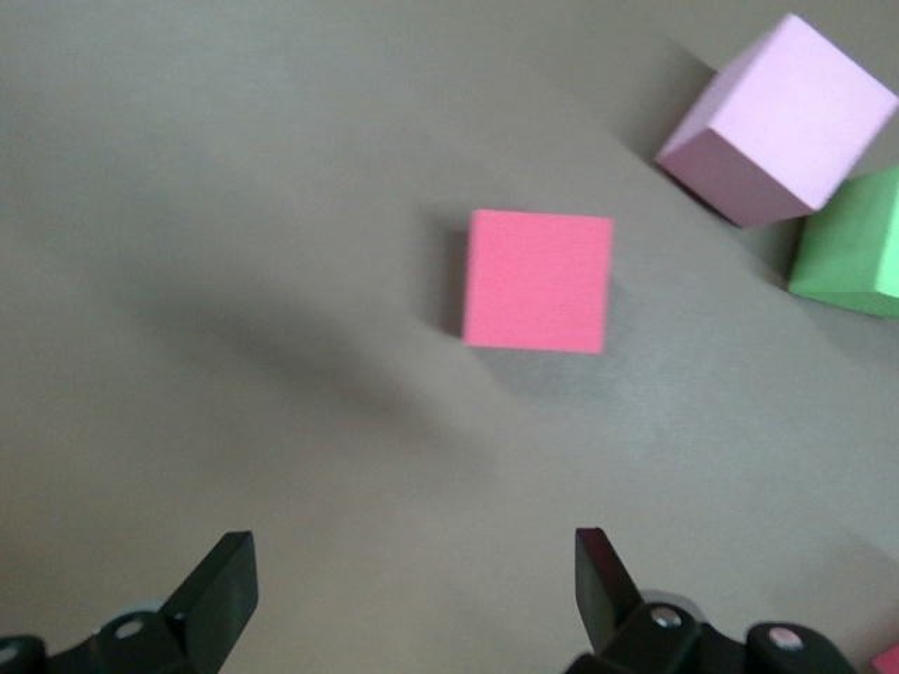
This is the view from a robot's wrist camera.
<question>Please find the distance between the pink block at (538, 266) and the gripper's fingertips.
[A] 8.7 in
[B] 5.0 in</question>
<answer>[B]</answer>
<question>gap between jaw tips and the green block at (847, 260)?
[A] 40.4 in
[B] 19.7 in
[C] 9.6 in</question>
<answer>[C]</answer>
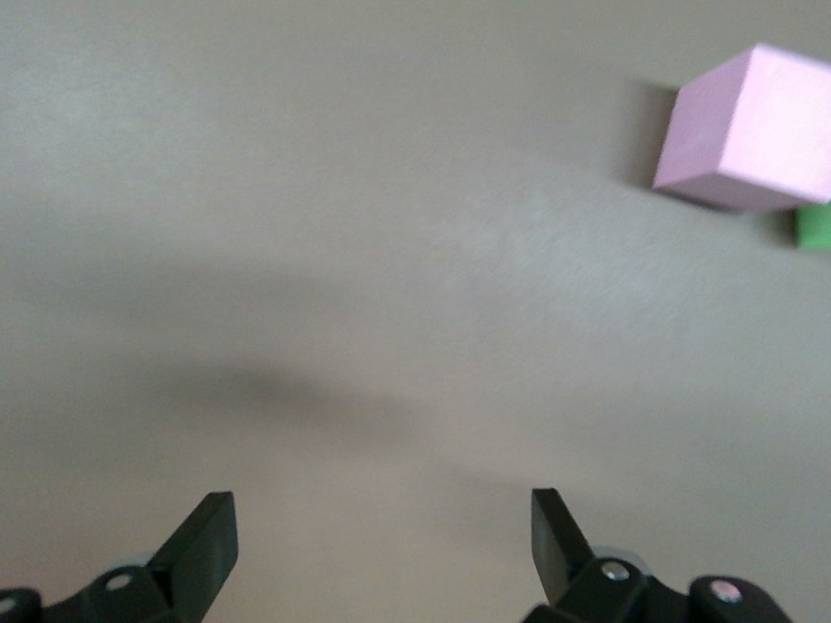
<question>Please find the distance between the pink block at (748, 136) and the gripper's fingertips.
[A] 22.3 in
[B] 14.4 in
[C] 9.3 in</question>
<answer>[C]</answer>
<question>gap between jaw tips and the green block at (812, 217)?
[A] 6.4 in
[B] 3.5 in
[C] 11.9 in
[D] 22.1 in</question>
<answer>[C]</answer>
